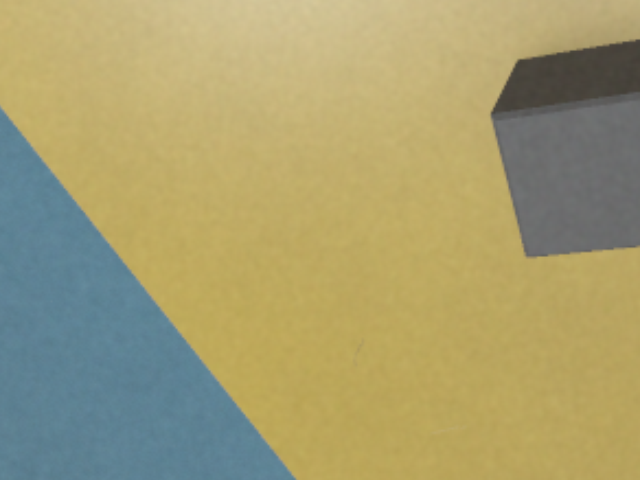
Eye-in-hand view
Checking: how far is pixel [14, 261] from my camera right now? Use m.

About 1.417 m from the camera.

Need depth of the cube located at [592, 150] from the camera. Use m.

That's 0.170 m.

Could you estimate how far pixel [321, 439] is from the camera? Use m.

Close to 0.293 m.

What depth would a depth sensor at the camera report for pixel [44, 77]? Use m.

About 0.255 m from the camera.

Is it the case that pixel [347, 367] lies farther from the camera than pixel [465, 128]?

Yes.

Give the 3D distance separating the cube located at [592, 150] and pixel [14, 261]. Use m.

I get 1.341 m.

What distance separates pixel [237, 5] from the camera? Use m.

Looks like 0.222 m.

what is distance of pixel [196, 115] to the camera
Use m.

Around 0.244 m.

